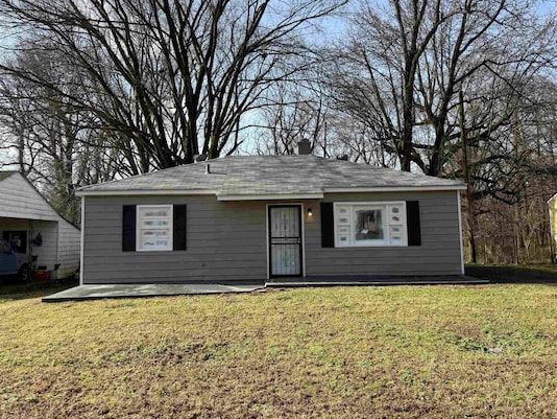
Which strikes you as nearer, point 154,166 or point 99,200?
point 99,200

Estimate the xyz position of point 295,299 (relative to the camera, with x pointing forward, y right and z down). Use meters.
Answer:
(7.82, 0.30, 1.54)

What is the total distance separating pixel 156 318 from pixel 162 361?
1.85 meters

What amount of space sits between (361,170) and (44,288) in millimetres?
9687

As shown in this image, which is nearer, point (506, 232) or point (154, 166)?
point (506, 232)

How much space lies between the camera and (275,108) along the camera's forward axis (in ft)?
80.2

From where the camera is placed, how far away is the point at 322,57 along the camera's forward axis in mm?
17569

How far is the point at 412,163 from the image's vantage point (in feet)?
67.7

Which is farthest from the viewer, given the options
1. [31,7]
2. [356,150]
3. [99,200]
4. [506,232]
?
[356,150]

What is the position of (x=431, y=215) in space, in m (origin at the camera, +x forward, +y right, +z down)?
(10.58, 3.59, 0.14)

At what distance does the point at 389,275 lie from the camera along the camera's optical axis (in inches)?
412

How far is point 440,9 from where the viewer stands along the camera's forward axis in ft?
59.2

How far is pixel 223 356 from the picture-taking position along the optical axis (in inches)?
195

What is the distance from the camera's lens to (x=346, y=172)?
11.7m

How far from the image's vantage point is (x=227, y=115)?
2045cm

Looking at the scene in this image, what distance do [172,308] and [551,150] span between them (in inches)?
685

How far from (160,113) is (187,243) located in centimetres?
1023

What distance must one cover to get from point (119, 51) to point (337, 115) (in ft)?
33.0

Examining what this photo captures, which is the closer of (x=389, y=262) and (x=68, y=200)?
(x=389, y=262)

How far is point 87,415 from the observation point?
3.65 metres

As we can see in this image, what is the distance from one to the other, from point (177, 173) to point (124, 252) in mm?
2499

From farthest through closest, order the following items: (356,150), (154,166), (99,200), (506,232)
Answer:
(356,150), (154,166), (506,232), (99,200)

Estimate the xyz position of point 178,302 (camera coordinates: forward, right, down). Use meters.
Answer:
(7.83, -1.71, 1.59)
